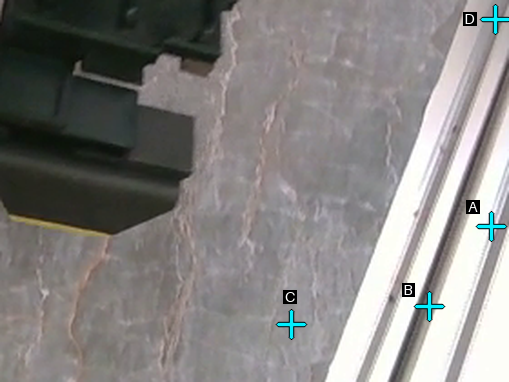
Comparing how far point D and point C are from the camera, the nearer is point C.
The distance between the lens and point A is 348 mm.
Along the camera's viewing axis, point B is 330 mm out.
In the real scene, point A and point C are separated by 105 mm, point to point.
